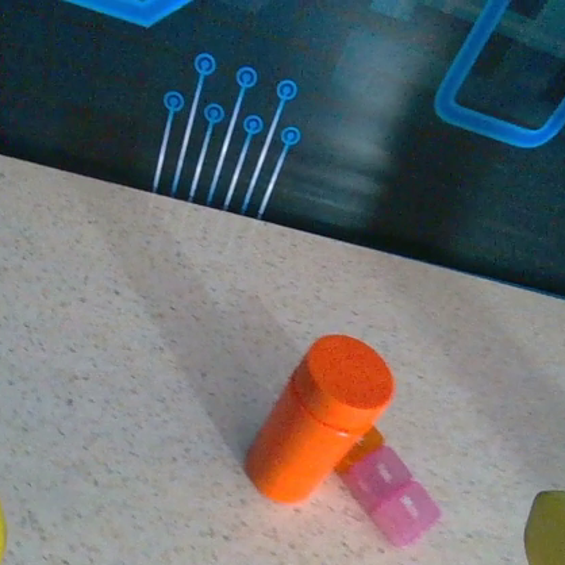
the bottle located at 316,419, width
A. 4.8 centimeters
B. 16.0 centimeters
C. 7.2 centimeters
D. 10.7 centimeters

A

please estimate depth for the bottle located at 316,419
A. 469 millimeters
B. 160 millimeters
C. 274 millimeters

C

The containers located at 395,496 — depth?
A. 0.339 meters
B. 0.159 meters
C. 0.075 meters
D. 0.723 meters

A

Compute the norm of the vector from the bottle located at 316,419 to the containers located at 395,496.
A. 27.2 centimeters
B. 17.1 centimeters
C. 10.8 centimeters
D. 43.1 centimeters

C

